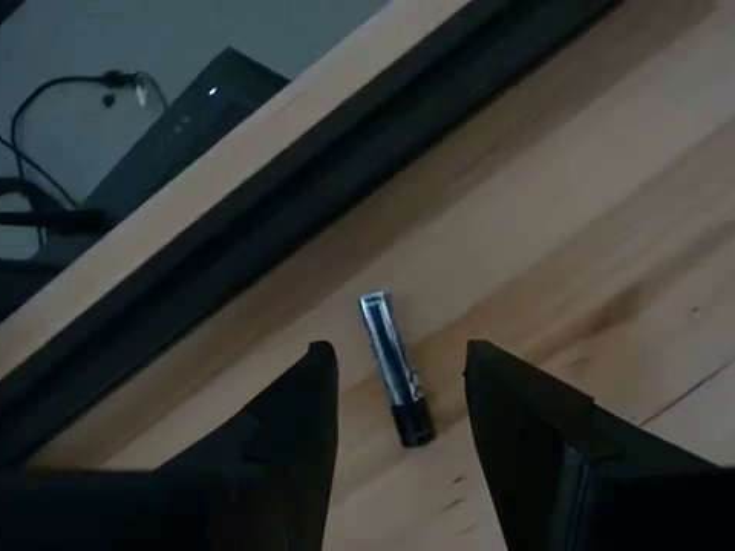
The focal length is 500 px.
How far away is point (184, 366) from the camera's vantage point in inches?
5.87

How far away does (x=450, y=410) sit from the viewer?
5.47 inches

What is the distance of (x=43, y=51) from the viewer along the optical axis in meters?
1.078

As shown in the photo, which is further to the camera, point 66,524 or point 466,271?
point 466,271

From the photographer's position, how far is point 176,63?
1.035m

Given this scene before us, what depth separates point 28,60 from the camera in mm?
1084

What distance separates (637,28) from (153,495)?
0.154 m

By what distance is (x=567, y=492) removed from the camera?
2.51 inches

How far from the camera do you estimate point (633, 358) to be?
0.133 metres

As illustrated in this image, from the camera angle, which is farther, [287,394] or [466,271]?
[466,271]

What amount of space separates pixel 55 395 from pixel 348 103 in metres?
0.116

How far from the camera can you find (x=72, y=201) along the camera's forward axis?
106.8cm

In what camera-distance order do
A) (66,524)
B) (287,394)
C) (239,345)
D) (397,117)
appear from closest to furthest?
(66,524) < (287,394) < (397,117) < (239,345)

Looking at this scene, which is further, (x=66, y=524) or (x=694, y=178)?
(x=694, y=178)

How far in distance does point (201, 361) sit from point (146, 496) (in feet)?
0.391

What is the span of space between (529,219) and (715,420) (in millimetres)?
70

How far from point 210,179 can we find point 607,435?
0.411ft

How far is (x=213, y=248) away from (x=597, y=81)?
112 mm

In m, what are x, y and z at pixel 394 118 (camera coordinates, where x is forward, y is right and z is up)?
(0.126, 0.007, 0.040)

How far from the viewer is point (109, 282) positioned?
149 mm

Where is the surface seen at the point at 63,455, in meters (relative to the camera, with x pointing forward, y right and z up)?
(0.154, -0.098, -0.058)

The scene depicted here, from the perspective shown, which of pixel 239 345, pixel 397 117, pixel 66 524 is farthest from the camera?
pixel 239 345

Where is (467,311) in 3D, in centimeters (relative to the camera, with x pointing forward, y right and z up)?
(13.9, 2.8, -1.0)
